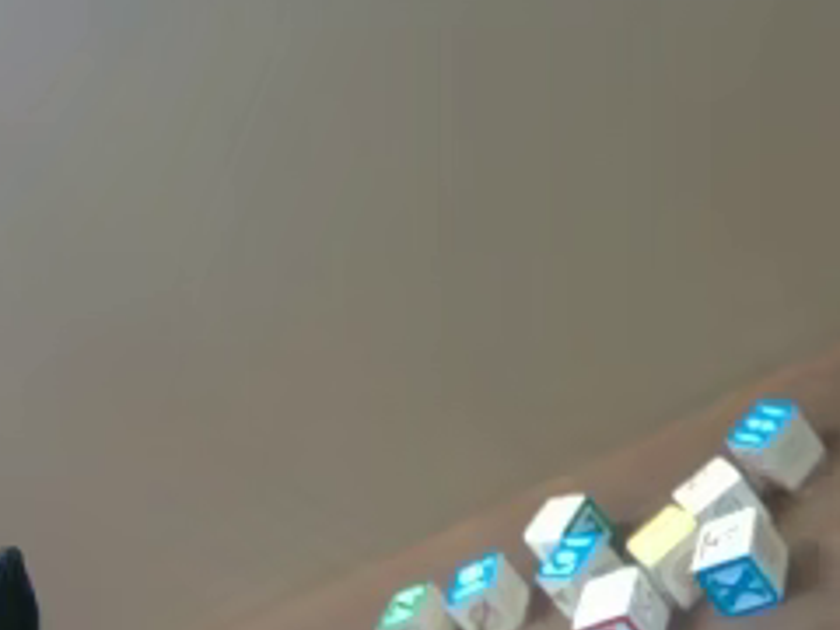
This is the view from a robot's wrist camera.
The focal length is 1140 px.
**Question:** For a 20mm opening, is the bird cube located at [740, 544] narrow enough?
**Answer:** nope

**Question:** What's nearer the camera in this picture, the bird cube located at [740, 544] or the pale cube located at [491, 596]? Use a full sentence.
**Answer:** From the camera's viewpoint, the closer of the bird cube located at [740, 544] and the pale cube located at [491, 596] is the bird cube.

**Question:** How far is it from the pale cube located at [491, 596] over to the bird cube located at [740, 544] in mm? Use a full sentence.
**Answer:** The actual distance between the pale cube located at [491, 596] and the bird cube located at [740, 544] is close to 168mm.

